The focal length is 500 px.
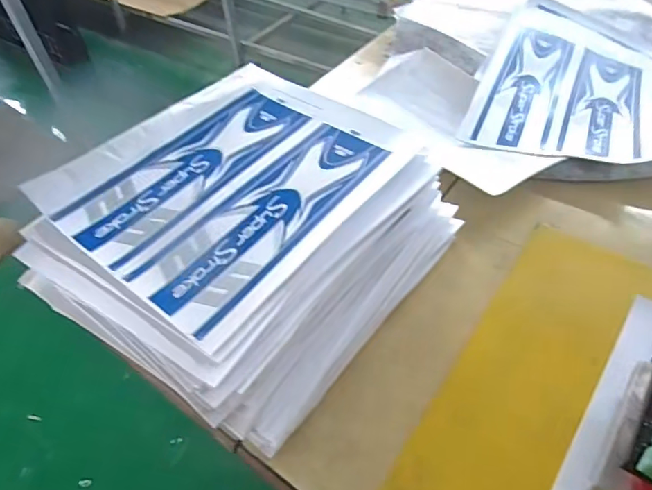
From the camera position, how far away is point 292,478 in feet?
1.372

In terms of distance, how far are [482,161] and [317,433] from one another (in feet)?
1.262

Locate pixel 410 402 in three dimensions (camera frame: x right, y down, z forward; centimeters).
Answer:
(7.6, 14.2, 44.8)

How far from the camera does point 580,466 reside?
400 mm

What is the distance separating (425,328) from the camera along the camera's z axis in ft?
1.630

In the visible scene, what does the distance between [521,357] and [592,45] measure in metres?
0.568

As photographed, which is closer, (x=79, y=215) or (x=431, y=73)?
(x=79, y=215)

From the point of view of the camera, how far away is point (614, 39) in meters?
0.787

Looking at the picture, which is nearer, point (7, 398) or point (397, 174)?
point (397, 174)

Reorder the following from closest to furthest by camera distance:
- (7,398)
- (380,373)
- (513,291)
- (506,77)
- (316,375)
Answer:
(316,375) → (380,373) → (513,291) → (506,77) → (7,398)

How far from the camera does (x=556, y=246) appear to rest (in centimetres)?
56.8

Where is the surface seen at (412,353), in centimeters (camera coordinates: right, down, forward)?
(8.4, 10.5, 47.9)

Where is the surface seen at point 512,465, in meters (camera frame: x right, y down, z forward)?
(0.153, 0.180, 0.405)

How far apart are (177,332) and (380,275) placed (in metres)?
0.191

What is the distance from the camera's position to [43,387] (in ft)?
5.119

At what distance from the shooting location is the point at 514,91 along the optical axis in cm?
71.2

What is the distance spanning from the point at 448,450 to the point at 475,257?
0.225 meters

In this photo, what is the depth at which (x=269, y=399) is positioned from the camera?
39.3cm

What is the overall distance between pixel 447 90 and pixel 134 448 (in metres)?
1.339

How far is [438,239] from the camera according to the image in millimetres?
535

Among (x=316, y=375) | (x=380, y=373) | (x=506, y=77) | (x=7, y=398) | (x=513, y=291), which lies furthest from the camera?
(x=7, y=398)

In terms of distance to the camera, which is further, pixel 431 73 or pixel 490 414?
pixel 431 73

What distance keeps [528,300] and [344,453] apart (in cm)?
24.6
